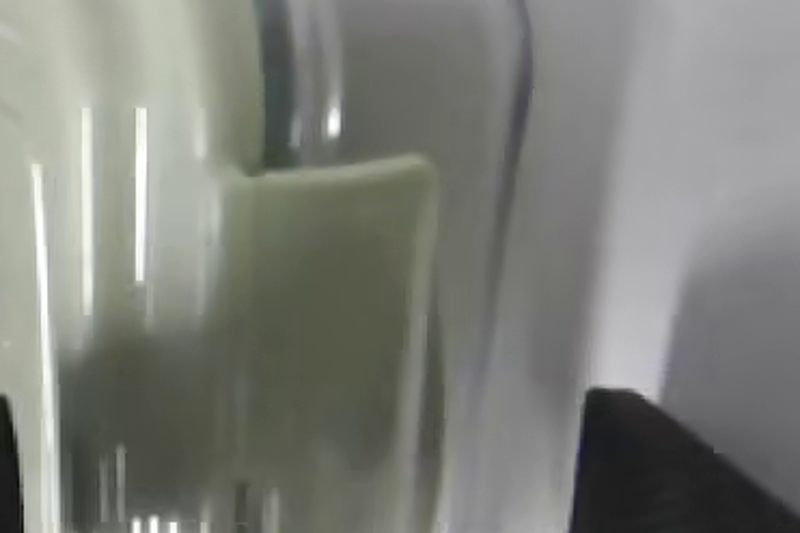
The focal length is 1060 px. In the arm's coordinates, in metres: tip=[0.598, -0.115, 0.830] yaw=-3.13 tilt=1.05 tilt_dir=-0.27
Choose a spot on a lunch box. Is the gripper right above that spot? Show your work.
Lunch box: at (195, 305)
Where the gripper would land: (294, 463)
Offset right in the image ≈ 0.009 m, after correcting for the viewing angle (in raw pixels, the point is left of the landing spot)
Offset up in the image ≈ 0.023 m
Image right, in the arm's axes = (cos(yaw), sin(yaw)) = (cos(-3.13), sin(-3.13)) = (-1.000, -0.012)
Image up, in the arm's axes = (-sin(yaw), cos(yaw)) = (0.012, -1.000)
Move = offset right × image right + offset up × image up = 0.009 × (-1.000, -0.012) + 0.023 × (0.012, -1.000) = (-0.009, -0.023) m
Target = tip + move = (0.598, -0.115) + (-0.009, -0.023) = (0.589, -0.138) m
Distance to move = √((-0.009)² + (-0.023)²) = 0.025 m
Lined up (within 0.02 m)? 0.025 ≥ 0.02, so no
